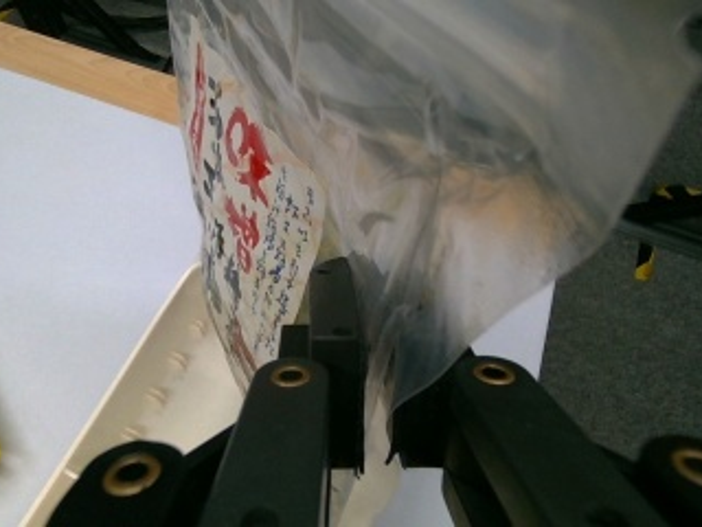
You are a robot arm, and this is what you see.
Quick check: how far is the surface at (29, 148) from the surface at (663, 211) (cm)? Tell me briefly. Approximately 130.9 cm.
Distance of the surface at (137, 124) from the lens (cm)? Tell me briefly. Estimated at 41.0 cm.
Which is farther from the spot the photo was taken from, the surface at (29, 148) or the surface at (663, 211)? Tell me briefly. the surface at (663, 211)
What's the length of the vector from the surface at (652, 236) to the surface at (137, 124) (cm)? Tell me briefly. Somewhere around 123.6 cm.
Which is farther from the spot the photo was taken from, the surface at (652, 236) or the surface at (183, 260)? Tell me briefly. The surface at (652, 236) lies farther out.
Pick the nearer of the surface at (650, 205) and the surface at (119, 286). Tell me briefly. That would be the surface at (119, 286).
